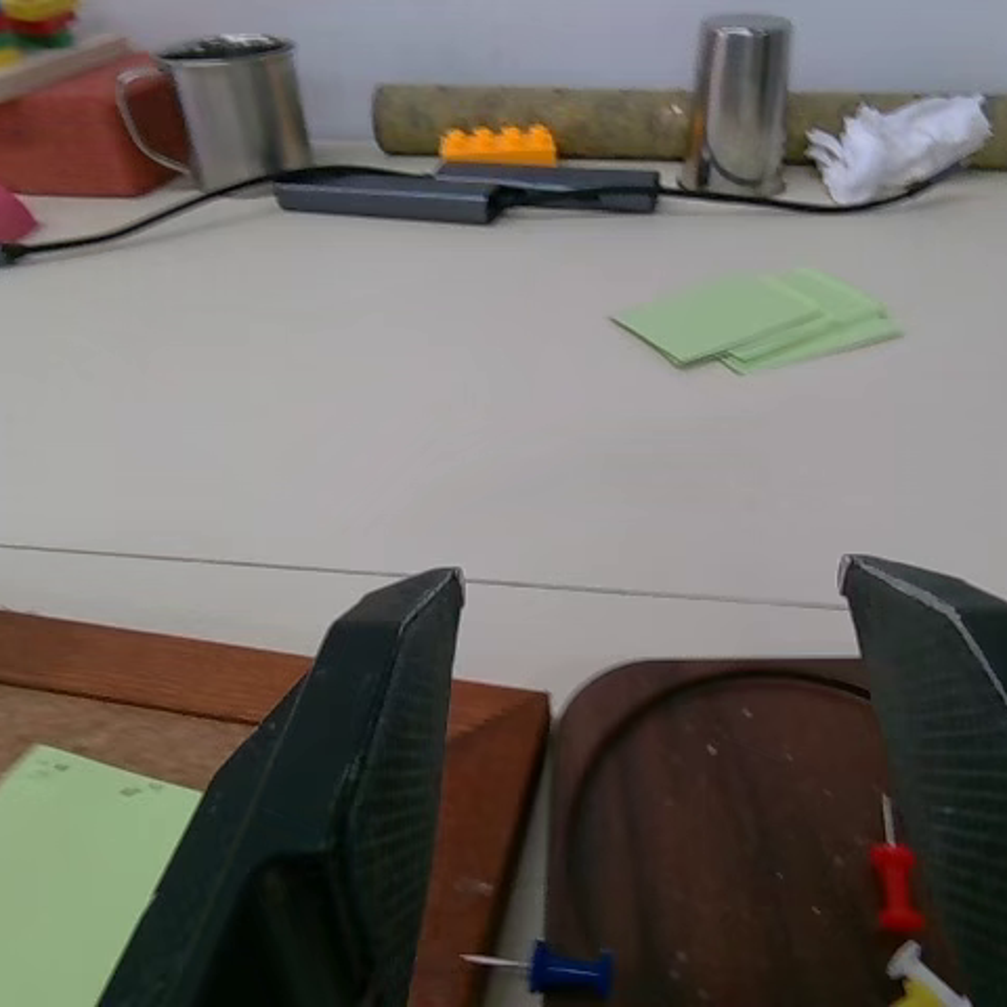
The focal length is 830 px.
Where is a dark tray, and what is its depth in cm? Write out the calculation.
Position in the image: (733, 817)
Edges: (550, 832), (882, 832)
Size in pixels = 882 - 550 = 332 px
Physical size ≈ 6.1 cm
Distance from the camera = focal length * physical size / size in pixels = 830 * 6.1 / 332 = 15.2 cm
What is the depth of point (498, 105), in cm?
54.8
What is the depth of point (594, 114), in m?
0.536
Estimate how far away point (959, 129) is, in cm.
47.1
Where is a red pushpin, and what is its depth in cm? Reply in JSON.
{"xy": [892, 880], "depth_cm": 14.0}
